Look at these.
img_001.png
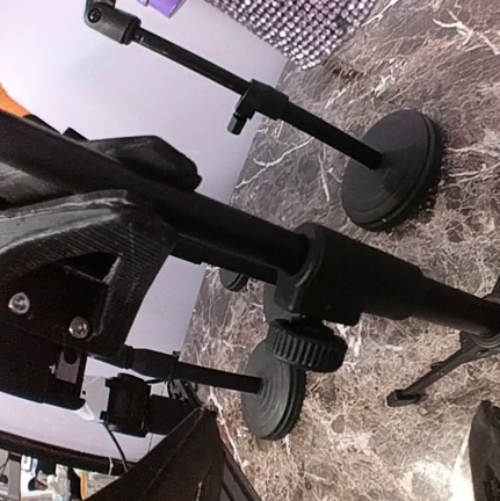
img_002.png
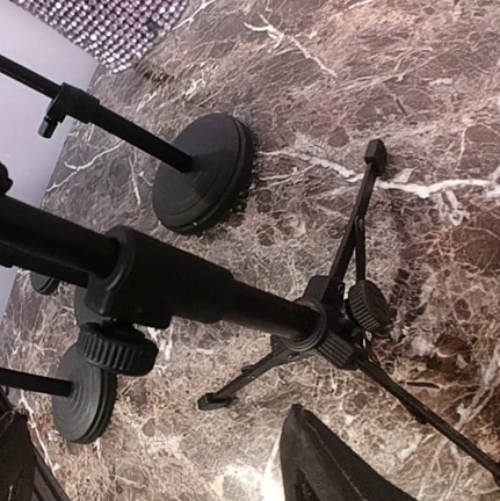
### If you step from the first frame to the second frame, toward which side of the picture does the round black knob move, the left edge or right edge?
left edge

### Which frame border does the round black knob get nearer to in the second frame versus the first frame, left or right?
left

